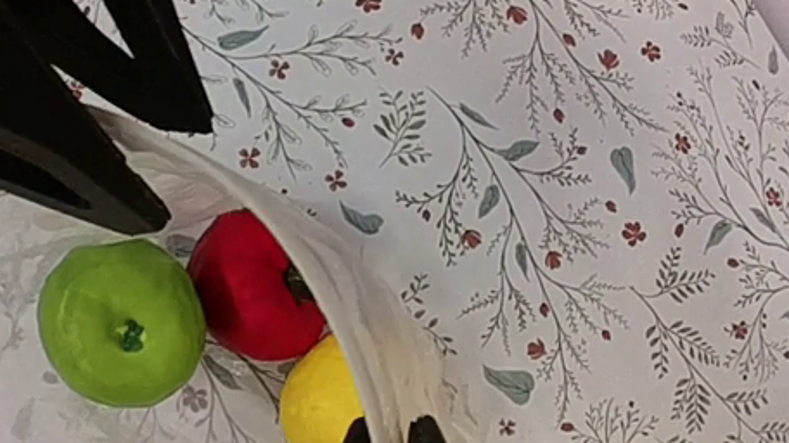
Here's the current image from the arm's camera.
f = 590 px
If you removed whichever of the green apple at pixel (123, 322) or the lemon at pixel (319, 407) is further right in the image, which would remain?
the green apple
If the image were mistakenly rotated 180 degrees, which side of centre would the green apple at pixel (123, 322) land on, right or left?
right
